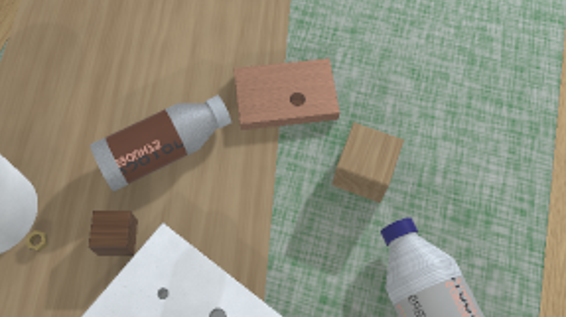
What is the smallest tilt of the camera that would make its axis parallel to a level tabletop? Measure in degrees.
67

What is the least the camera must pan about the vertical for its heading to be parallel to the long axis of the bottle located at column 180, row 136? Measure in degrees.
59

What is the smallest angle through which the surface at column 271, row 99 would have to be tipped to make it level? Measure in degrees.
0

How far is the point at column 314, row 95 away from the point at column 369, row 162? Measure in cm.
10.2

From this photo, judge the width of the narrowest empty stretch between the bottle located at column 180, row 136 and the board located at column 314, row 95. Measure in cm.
0.9

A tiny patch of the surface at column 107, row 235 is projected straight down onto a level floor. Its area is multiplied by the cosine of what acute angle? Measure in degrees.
1

